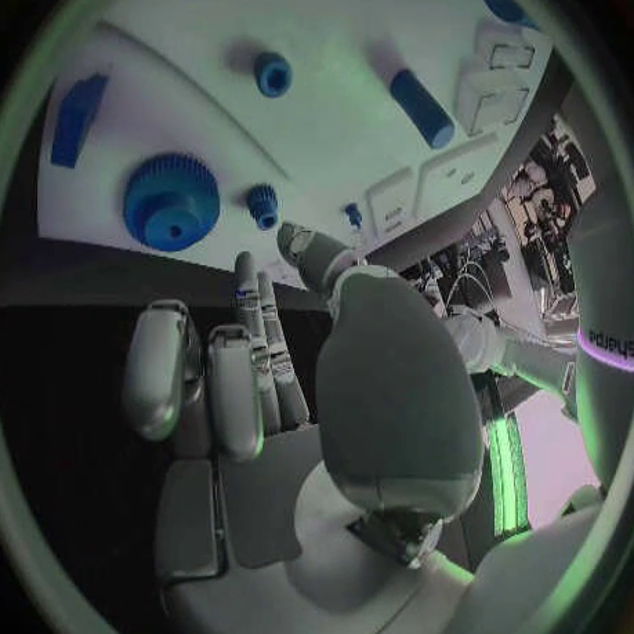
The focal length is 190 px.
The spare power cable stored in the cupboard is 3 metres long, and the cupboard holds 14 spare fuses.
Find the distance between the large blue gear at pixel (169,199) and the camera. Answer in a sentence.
The camera is 7.2 cm from the large blue gear at pixel (169,199).
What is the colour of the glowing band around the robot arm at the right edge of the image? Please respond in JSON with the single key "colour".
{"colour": "purple"}
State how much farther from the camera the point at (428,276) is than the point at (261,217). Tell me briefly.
The point at (428,276) is 125.1 cm farther back.
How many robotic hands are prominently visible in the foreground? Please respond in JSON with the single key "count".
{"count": 1}
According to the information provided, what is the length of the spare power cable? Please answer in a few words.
3 metres
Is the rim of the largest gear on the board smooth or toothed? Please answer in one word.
Toothed
